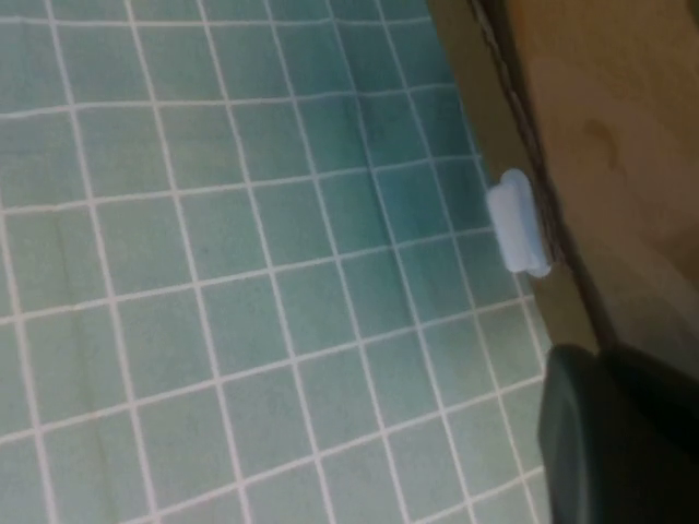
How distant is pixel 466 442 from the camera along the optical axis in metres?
0.389

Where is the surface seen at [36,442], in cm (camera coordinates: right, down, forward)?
(-13.2, 7.5, 28.9)

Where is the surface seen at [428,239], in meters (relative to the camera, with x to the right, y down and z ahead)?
(0.056, -0.019, 0.422)

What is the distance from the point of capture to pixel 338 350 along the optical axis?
1.210ft

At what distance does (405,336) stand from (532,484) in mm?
118

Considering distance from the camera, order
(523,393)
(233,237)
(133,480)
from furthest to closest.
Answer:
(523,393) > (233,237) > (133,480)

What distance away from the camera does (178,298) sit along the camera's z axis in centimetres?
33.8

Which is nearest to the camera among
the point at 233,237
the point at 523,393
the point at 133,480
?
the point at 133,480

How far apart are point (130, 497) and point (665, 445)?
28.2 cm

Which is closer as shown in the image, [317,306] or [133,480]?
[133,480]

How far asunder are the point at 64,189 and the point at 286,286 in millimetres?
123

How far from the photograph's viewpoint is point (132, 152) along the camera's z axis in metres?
0.351

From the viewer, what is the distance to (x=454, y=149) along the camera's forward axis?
457 millimetres

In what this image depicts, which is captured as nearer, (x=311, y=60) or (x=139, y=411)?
(x=139, y=411)

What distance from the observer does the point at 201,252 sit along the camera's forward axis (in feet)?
1.152

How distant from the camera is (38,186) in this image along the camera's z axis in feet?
1.063

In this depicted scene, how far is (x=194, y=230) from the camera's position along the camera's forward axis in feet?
1.157

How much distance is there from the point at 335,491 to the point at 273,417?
0.166 feet

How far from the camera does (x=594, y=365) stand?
9.9 centimetres

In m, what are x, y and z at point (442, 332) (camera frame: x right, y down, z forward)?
(0.063, 0.039, 0.405)

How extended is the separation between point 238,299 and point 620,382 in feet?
0.910

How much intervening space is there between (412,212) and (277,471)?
0.183 m

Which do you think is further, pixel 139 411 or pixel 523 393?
pixel 523 393
